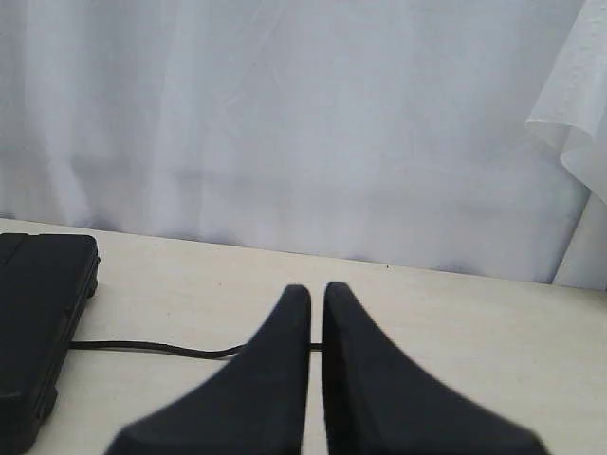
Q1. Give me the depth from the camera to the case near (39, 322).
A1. 0.39 m

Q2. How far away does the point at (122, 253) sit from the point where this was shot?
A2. 0.66 m

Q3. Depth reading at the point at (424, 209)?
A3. 0.69 m

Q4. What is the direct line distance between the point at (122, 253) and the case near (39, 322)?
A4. 0.28 m

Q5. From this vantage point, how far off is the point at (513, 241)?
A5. 0.70 m

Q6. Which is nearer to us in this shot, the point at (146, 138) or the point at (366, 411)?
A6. The point at (366, 411)

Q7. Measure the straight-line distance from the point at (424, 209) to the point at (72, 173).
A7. 0.52 m

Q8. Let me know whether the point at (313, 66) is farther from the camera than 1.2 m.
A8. No

